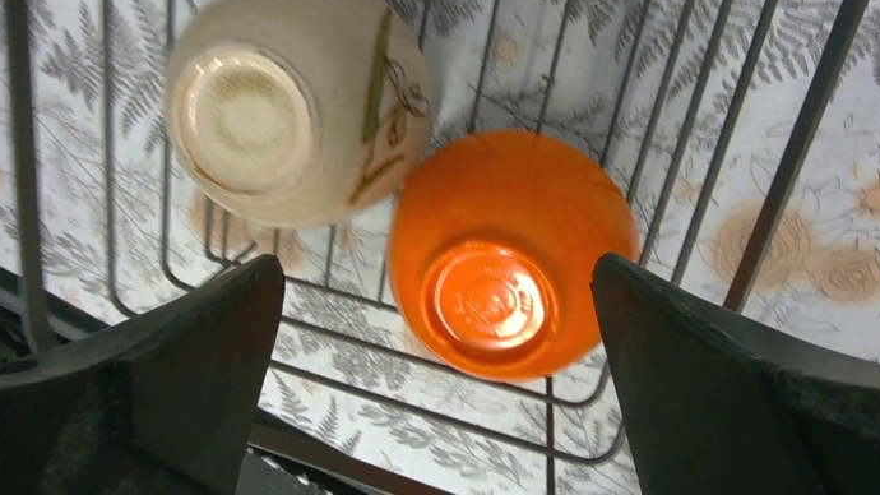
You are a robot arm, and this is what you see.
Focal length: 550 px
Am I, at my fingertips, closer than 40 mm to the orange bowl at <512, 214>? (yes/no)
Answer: No
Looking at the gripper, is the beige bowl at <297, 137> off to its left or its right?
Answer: Left
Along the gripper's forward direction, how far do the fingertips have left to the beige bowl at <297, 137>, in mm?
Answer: Roughly 64 mm
